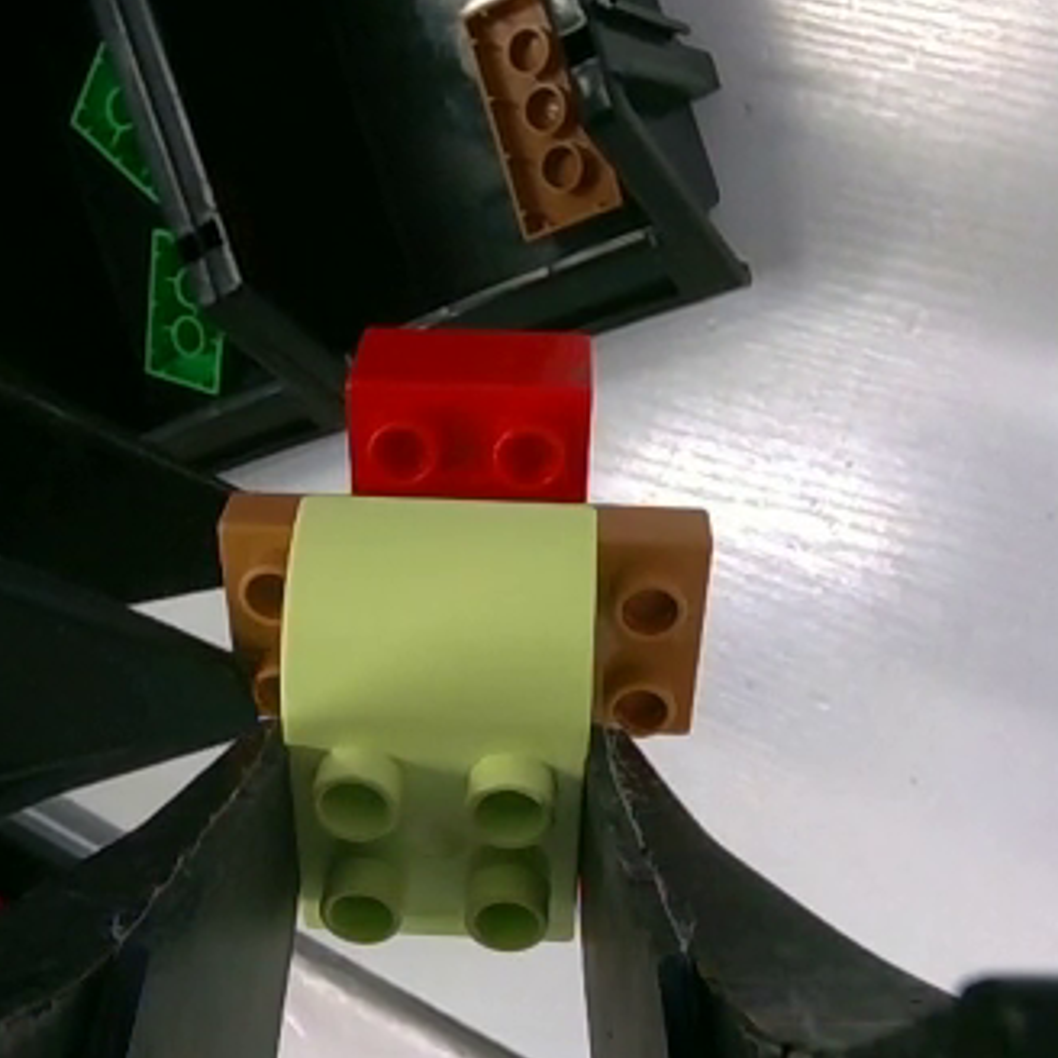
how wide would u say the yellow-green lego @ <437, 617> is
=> Roughly 0.032 meters.
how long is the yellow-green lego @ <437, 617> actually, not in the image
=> Roughly 0.050 meters.
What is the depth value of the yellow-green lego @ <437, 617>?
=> Roughly 0.132 meters.
